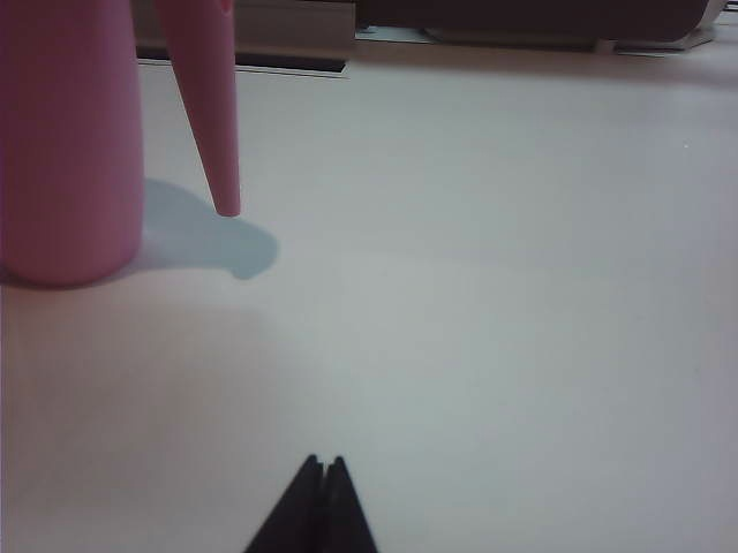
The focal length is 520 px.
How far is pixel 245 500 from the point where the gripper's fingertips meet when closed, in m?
0.14

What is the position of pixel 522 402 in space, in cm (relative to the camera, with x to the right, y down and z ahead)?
(7.1, 6.1, 25.3)

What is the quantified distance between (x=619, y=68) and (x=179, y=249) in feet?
1.91

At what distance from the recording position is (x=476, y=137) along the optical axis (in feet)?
1.61

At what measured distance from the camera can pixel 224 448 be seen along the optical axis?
9.11 inches

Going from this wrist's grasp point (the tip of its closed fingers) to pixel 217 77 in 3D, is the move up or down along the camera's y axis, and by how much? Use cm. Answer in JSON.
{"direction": "up", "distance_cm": 12.7}

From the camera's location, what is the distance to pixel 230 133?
0.855 feet

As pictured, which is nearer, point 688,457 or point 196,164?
point 688,457

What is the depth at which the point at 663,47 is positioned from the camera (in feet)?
2.34

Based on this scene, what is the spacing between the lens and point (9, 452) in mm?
228

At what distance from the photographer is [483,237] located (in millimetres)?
362

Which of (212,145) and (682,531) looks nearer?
(682,531)

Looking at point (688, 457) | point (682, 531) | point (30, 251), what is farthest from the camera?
point (30, 251)

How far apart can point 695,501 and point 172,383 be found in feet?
0.78

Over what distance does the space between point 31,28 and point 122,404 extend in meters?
0.17

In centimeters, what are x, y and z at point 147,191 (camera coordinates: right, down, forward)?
(-17.6, -6.4, 40.6)

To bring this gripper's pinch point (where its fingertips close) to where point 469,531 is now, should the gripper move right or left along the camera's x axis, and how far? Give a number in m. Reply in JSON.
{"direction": "right", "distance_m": 0.045}

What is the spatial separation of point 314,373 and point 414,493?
0.08m

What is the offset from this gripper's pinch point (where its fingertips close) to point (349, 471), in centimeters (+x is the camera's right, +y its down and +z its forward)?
(-0.2, 4.7, 12.8)

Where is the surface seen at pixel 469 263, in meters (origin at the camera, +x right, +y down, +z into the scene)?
(0.061, -0.008, 0.339)

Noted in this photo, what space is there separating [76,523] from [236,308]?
0.13 metres

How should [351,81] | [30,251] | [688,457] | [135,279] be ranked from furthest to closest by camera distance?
1. [351,81]
2. [135,279]
3. [30,251]
4. [688,457]

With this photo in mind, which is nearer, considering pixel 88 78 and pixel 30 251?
pixel 88 78

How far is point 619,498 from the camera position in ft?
0.71

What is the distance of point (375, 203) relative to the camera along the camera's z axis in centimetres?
39.7

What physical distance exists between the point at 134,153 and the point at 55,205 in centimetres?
5.0

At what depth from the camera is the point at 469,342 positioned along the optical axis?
284mm
